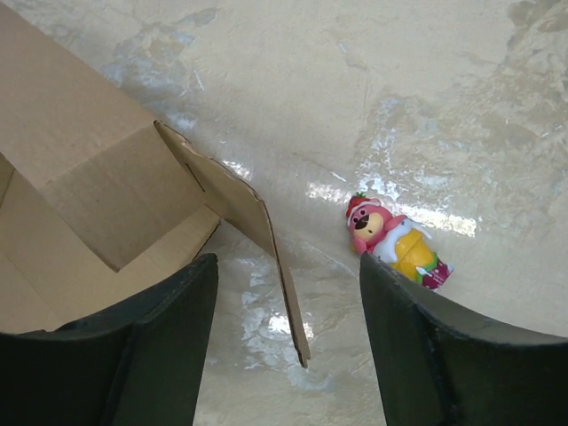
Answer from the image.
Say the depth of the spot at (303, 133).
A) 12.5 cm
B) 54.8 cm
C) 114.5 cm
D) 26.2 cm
D
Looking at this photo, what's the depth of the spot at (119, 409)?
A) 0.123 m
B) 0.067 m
B
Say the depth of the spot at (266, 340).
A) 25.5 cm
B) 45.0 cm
A
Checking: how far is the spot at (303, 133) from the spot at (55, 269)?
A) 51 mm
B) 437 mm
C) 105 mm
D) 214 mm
D
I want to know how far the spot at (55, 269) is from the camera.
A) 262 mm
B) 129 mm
A
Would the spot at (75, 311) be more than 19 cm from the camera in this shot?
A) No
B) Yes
B
